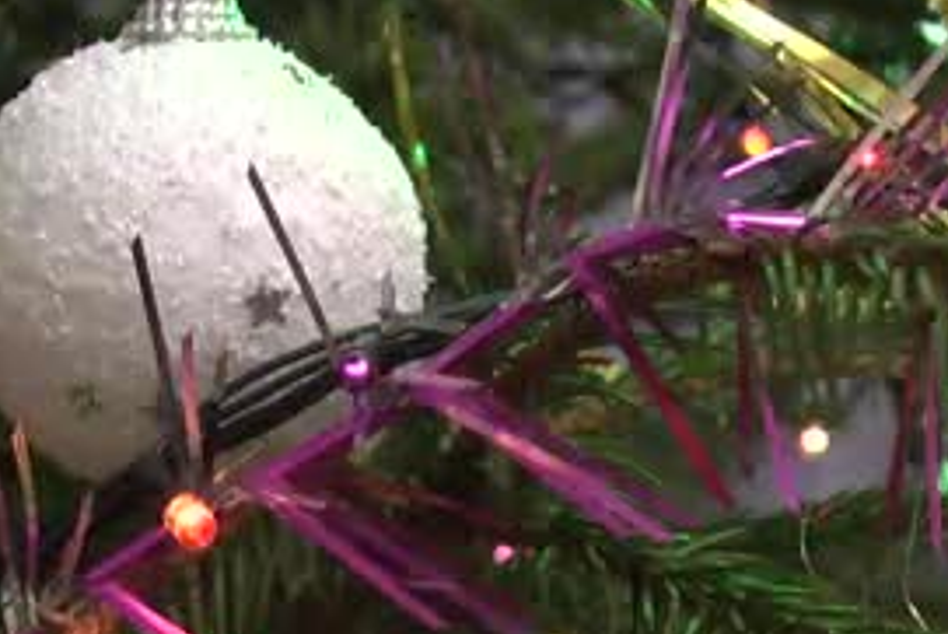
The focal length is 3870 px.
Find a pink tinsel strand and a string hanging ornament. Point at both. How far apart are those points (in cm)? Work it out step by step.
Pink tinsel strand: at (533, 450), depth: about 41.8 cm
String hanging ornament: at (169, 197), depth: about 48.0 cm
Offset across the image: about 5.0 cm
Depth offset = 48.0 - 41.8 = 6.2 cm
Distance = sqrt(offset across the image^2 + depth offset^2) = sqrt(5.0^2 + 6.2^2) = 8.0 cm
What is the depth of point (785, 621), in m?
0.45
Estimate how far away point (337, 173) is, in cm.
48.8
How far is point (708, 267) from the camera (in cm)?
41.6
